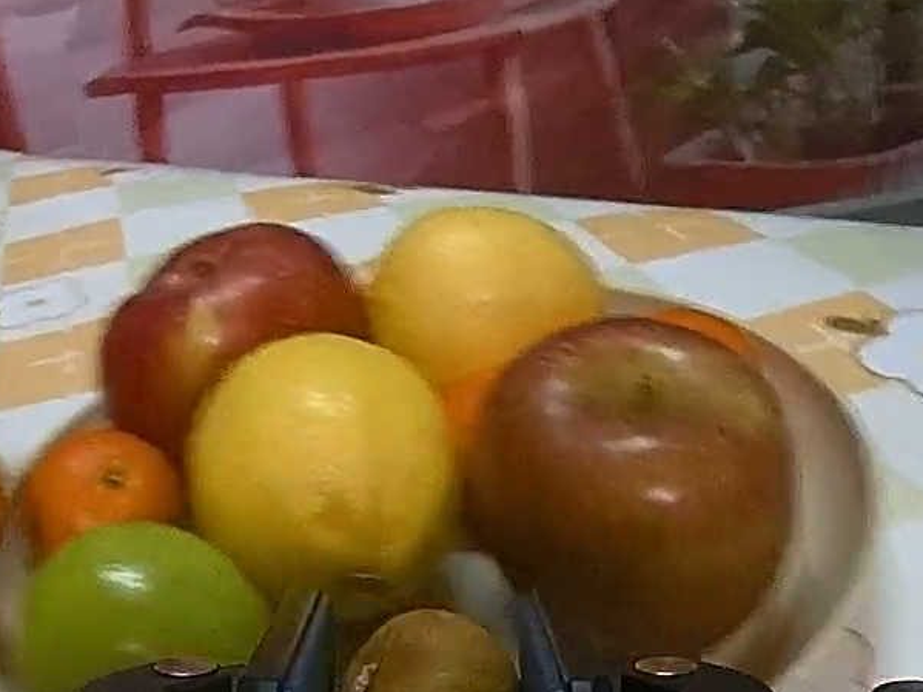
### In the image, does the green fruit located at (133,594) appear up or down from the large lemon located at (321,449)?
down

### So in this shot, is the large lemon located at (321,449) right or left of the green fruit located at (133,594)?
right

### Is the large lemon located at (321,449) less than 2.2 centimetres wide from edge to edge? Answer yes or no.
no

